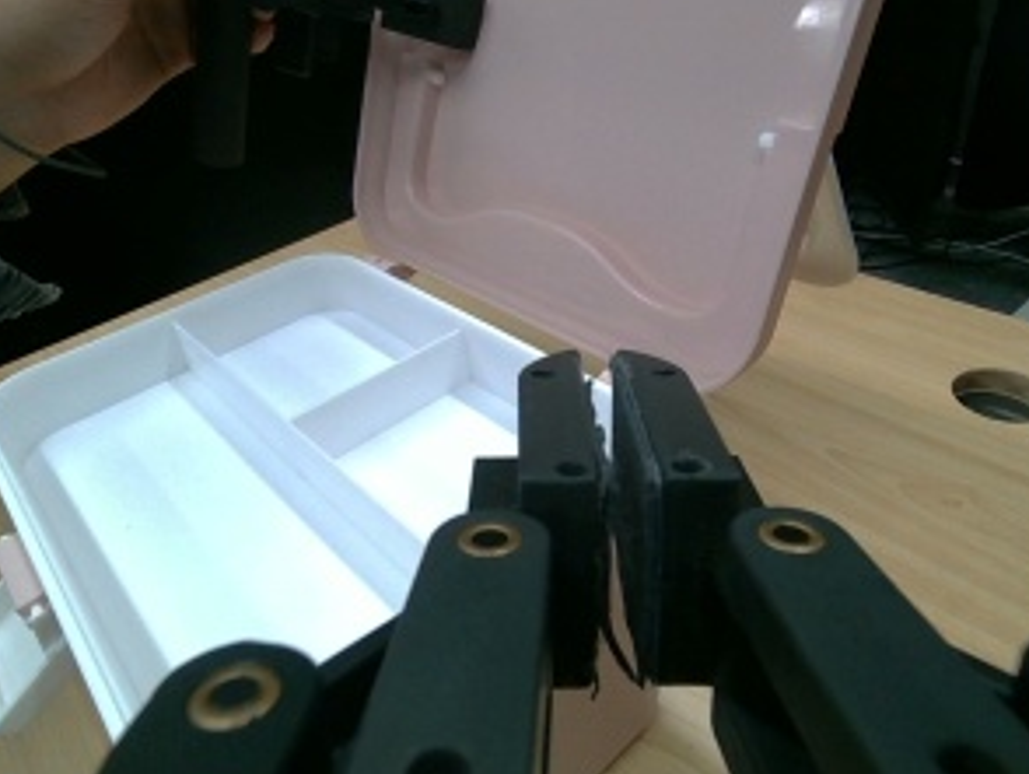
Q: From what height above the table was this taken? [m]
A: 0.274
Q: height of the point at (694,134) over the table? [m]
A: 0.190
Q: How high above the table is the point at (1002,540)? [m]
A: 0.000
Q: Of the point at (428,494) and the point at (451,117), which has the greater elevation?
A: point at (451,117)
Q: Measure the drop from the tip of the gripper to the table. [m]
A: 0.205
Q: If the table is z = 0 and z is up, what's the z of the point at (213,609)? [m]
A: 0.105
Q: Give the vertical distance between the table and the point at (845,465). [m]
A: 0.000
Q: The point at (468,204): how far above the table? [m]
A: 0.147
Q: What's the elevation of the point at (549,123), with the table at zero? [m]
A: 0.184
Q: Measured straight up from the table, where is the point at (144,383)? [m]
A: 0.110
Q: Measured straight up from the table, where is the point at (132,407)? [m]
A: 0.107
